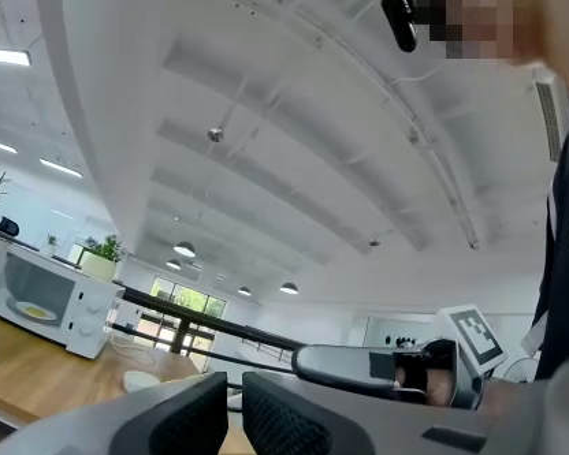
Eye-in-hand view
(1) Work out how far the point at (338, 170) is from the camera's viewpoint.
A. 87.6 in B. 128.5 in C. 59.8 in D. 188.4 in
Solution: B. 128.5 in
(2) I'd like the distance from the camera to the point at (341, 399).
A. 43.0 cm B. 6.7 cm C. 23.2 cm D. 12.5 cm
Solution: B. 6.7 cm
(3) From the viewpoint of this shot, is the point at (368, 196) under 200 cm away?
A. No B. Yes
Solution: A. No
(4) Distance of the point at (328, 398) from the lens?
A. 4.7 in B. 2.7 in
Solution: B. 2.7 in
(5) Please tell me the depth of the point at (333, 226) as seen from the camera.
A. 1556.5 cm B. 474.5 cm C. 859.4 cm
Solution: B. 474.5 cm
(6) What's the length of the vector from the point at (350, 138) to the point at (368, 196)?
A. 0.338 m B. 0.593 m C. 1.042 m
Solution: C. 1.042 m
